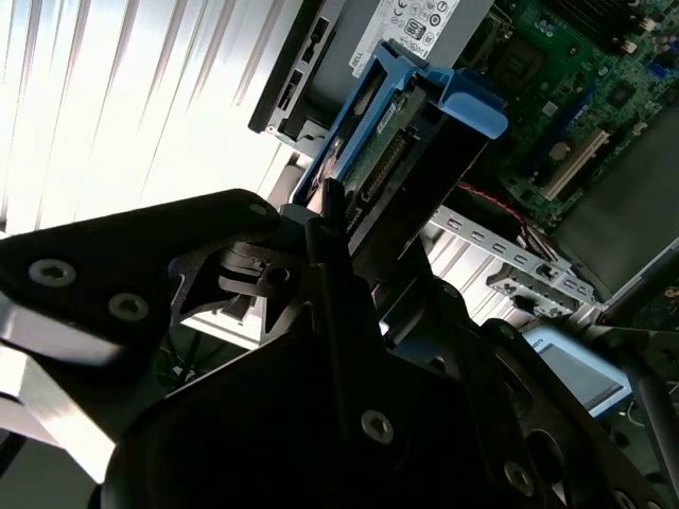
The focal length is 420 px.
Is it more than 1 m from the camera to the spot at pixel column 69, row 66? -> No.
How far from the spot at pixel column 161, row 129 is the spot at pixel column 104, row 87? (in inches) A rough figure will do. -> The actual distance between the spot at pixel column 104, row 87 and the spot at pixel column 161, row 129 is close to 3 in.
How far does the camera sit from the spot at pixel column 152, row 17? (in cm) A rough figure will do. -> Seen from the camera, the spot at pixel column 152, row 17 lies at a depth of 39 cm.
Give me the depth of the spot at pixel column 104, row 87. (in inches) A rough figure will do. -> The spot at pixel column 104, row 87 lies at roughly 17 in from the camera.
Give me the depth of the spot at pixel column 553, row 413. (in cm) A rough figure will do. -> Seen from the camera, the spot at pixel column 553, row 413 lies at a depth of 10 cm.
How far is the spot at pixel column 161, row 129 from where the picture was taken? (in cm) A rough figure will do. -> The spot at pixel column 161, row 129 appears at a camera distance of 45 cm.
